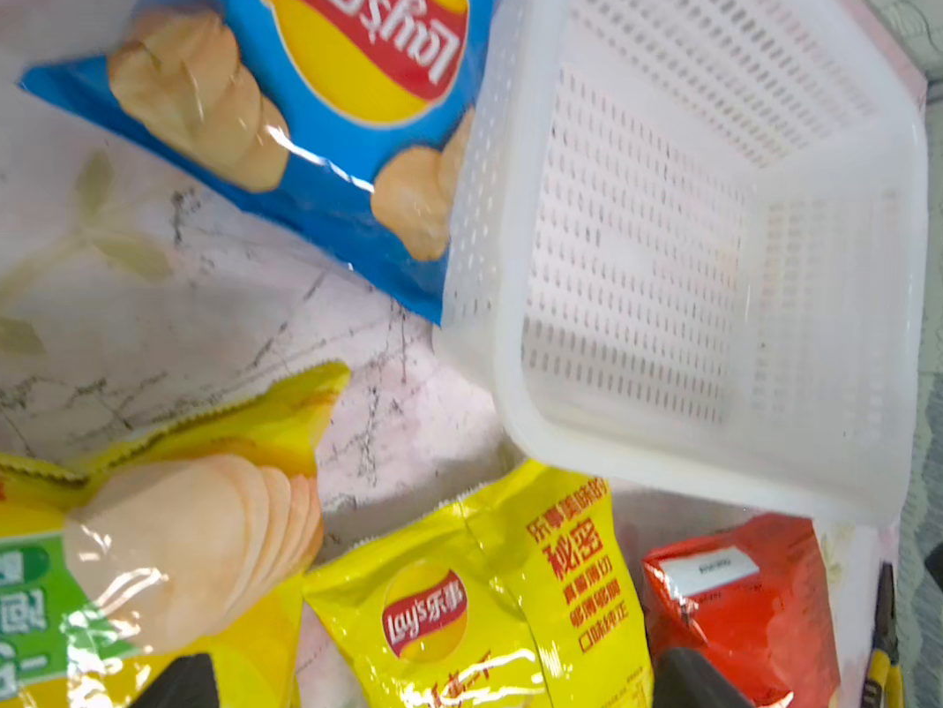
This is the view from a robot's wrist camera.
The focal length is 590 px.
Closer to the TCP: the yellow bag at 478,616 or the red bag at 737,583?
I'd say the yellow bag.

Lateral shift needed to align the end effector with the basket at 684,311? Roughly is fine.
Best guess: 18 centimetres to the right.

Work out how far the basket is from the camera's viewpoint. Roughly is fine.
42 centimetres, roughly.

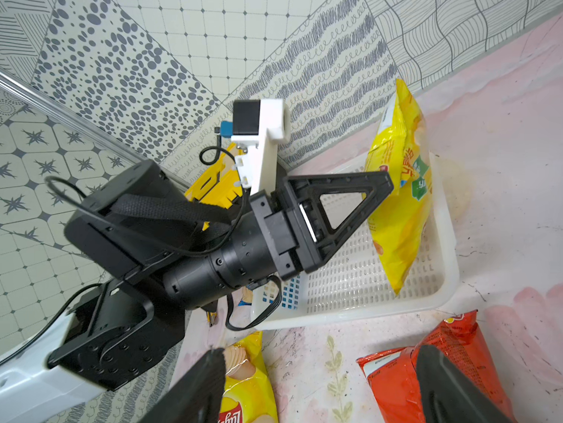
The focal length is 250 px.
Closer to the TCP: the white basket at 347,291 or the red bag at 457,338?
I'd say the red bag.

Lateral shift needed to align the end effector with the close yellow bag at 397,155? Roughly is fine.
Best guess: 7 centimetres to the right.

Work out how far the close yellow bag at 397,155 is from the camera's viewpoint. Roughly is fine.
23 centimetres, roughly.

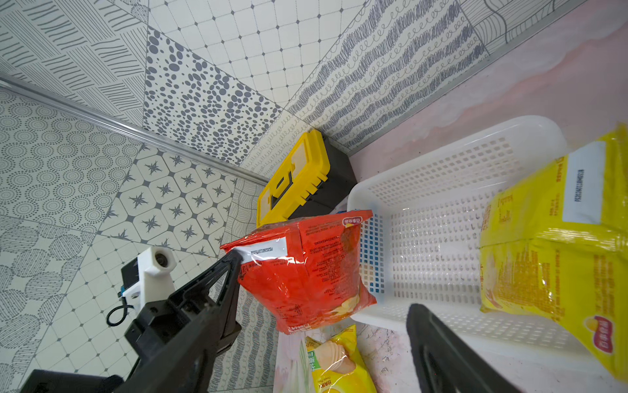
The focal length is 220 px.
Closer to the TCP: the red bag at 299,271 or the white basket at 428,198?
I'd say the red bag.

